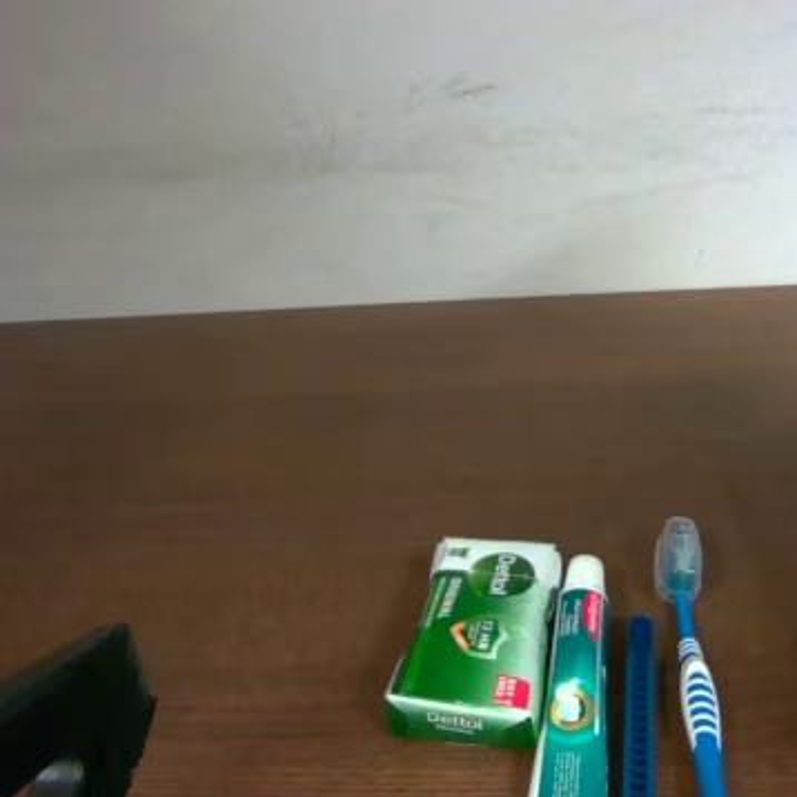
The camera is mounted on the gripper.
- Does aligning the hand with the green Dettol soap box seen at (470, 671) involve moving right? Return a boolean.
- false
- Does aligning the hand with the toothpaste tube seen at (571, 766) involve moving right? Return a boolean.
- true
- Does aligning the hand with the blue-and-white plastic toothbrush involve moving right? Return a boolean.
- true
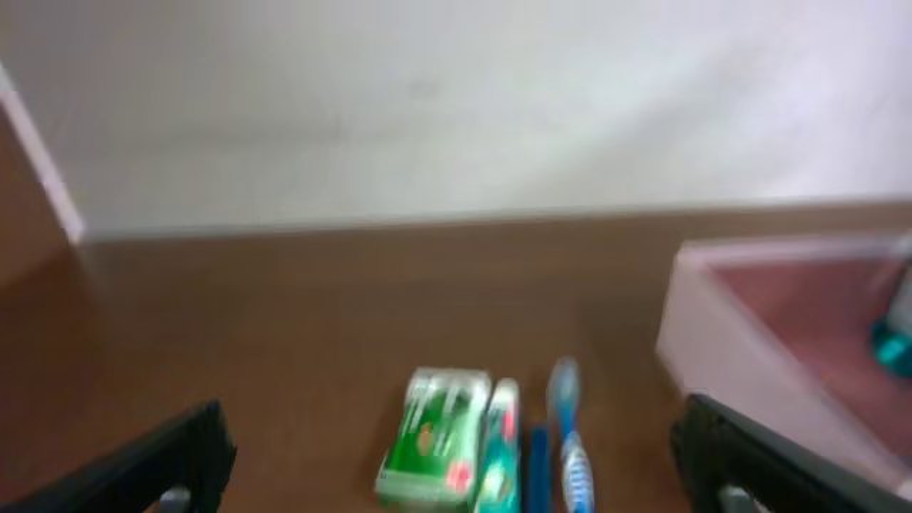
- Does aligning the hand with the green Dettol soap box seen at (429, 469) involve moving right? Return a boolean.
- false
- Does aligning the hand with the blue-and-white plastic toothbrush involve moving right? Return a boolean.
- true
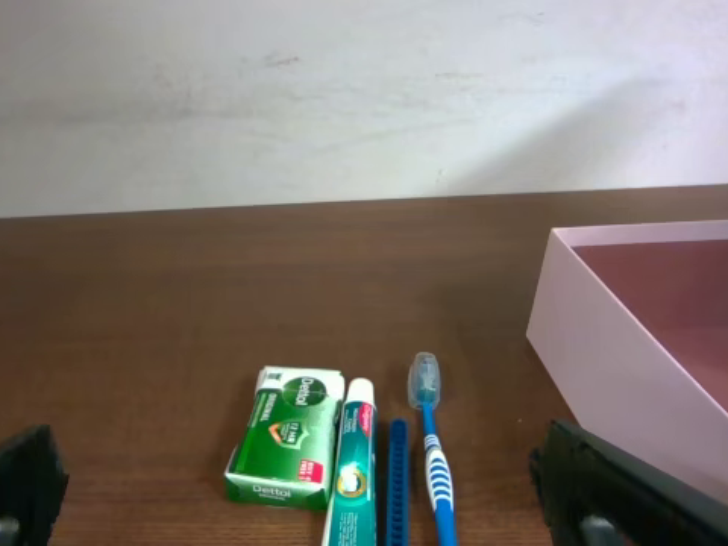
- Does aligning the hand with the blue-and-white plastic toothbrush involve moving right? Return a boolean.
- true
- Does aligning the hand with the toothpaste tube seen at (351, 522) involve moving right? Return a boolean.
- true
